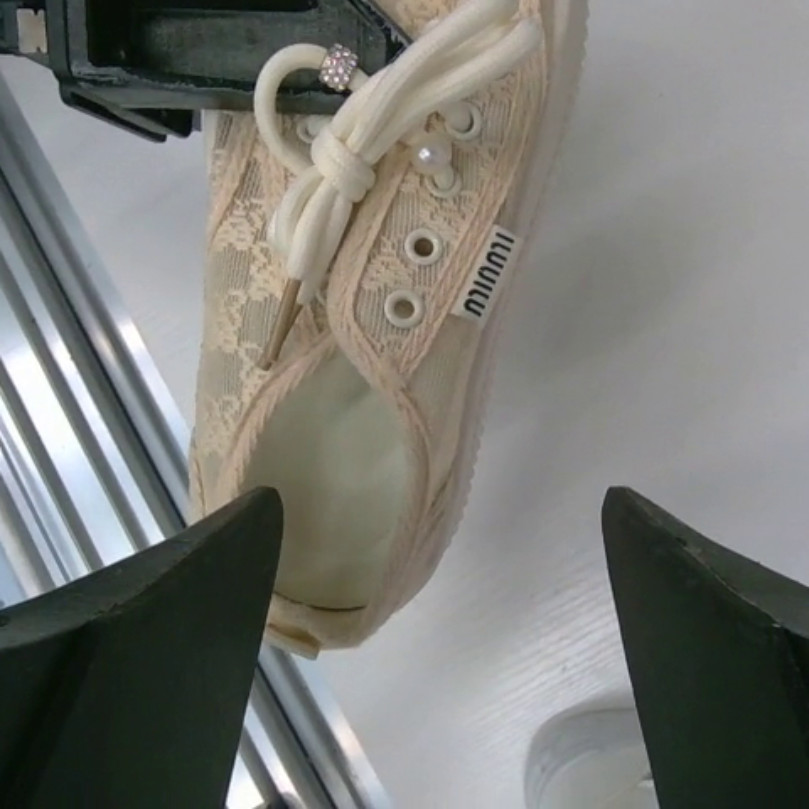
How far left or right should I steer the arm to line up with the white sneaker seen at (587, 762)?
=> 0.062 metres right.
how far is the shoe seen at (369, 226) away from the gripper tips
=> Roughly 0.063 metres.
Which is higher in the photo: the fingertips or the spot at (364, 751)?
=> The fingertips.
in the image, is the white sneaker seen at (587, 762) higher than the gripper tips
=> No.
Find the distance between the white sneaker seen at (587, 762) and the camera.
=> Roughly 0.294 metres.
